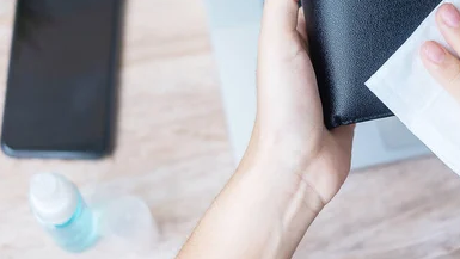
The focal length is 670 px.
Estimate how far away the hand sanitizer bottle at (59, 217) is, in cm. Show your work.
Opposite edges: (38, 173), (84, 249)
Real size ≈ 7.0 cm
Size in pixels = √((84 − 38)² + (249 − 173)²) = 89 px
Distance from the camera = focal length × real size ÷ size in pixels = 670 × 7.0 ÷ 89 = 52.7 cm
